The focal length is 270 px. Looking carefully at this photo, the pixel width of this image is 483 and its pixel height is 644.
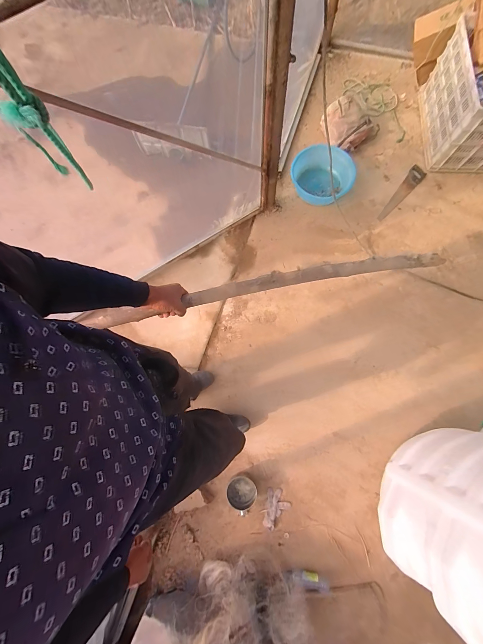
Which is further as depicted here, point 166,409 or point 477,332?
point 477,332

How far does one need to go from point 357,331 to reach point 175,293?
1.143 meters

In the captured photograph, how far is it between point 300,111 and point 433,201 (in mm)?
990

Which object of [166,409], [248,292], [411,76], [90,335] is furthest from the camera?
[411,76]

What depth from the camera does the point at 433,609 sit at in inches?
50.37

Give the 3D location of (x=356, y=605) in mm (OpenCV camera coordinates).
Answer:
(506, 1252, 1175)

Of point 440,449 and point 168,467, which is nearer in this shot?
point 168,467

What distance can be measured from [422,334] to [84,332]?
5.320 ft

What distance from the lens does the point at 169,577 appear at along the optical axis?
125.3 centimetres

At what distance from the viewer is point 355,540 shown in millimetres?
1268

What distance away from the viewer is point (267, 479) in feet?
4.340

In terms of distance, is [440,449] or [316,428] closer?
[440,449]

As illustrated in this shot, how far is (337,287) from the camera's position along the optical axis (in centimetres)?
152.2

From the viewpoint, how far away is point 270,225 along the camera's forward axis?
5.269 feet

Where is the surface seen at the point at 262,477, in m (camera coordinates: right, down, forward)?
(0.106, 0.777, 1.325)

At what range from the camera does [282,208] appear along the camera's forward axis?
160.2 centimetres

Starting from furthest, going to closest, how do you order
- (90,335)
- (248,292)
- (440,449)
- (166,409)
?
(440,449) > (248,292) > (166,409) > (90,335)

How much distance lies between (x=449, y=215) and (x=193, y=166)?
1.601 m

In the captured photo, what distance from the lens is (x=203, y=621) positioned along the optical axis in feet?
3.456

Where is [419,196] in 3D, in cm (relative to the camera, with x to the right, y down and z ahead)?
(110.3, -77.6, 164.5)

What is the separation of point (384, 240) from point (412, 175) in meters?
0.470

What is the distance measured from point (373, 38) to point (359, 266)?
6.855ft

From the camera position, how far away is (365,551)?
1.253 meters
